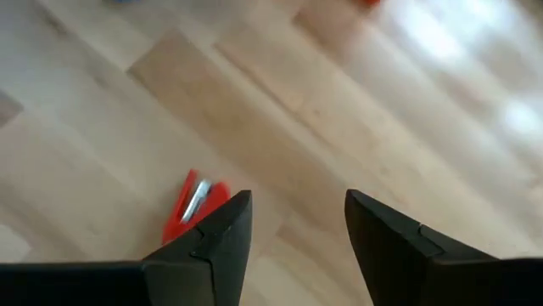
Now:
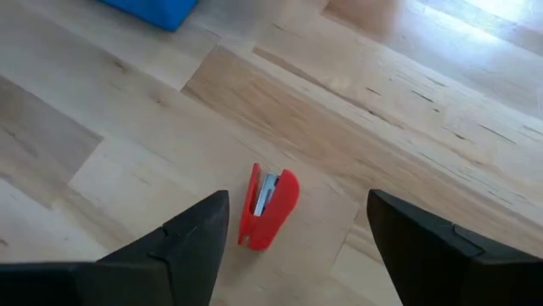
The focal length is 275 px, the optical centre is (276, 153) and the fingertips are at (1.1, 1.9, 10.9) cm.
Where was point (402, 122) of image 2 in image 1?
[341, 148]
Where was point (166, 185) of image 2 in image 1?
[93, 174]
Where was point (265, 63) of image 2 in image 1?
[224, 61]
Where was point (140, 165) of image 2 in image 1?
[64, 146]
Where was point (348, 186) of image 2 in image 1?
[277, 202]
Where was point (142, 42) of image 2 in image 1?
[87, 4]
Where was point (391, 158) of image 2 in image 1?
[324, 181]
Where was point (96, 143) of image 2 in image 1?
[14, 112]
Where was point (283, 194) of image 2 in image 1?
[214, 204]
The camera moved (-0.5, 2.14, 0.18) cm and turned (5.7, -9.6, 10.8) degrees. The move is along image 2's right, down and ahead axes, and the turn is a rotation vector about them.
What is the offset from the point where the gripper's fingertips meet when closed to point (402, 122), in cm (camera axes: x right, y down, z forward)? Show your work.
Same point in image 1: (341, 148)
Lens distortion: small
Corrected for the turn = (341, 148) rotated by (-5.7, 9.6, -10.8) degrees = (392, 158)
Shift in y = 158 - 122 = 36 px
Pixels from centre = 158 - 153 = 5 px
Depth = (focal length * move down - pixels from centre * move ahead) / shift = (275 * 2.14 - 5 * 0.18) / 36 = (588.5 - 0.9) / 36 = 587.6 / 36 = 16.3 cm
Right of the camera = (x - centre x) * depth / focal length = (402 - 276) * 16.3 / 275 = 7.5 cm
Down from the camera = (y - centre y) * depth / focal length = (122 - 153) * 16.3 / 275 = -1.8 cm
From the fingertips = (right, down, depth) - fingertips = (7.5, -1.8, 16.3) - (1.1, 1.9, 10.9) = (6.4, -3.7, 5.4) cm
Between the fingers? no
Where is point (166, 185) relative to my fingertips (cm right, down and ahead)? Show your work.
Same point in image 1: (93, 174)
Lens distortion: small
Corrected for the turn = (93, 174) rotated by (-5.7, 9.6, -10.8) degrees = (159, 226)
Shift in y = 226 - 185 = 41 px
Pixels from centre = 226 - 153 = 73 px
Depth = (focal length * move down - pixels from centre * move ahead) / shift = (275 * 2.14 - 73 * 0.18) / 41 = (588.5 - 13.14) / 41 = 575.36 / 41 = 14.0 cm
Right of the camera = (x - centre x) * depth / focal length = (166 - 276) * 14.0 / 275 = -5.6 cm
Down from the camera = (y - centre y) * depth / focal length = (185 - 153) * 14.0 / 275 = 1.6 cm
From the fingertips = (right, down, depth) - fingertips = (-5.6, 1.6, 14.0) - (1.1, 1.9, 10.9) = (-6.7, -0.3, 3.1) cm
Between the fingers? no
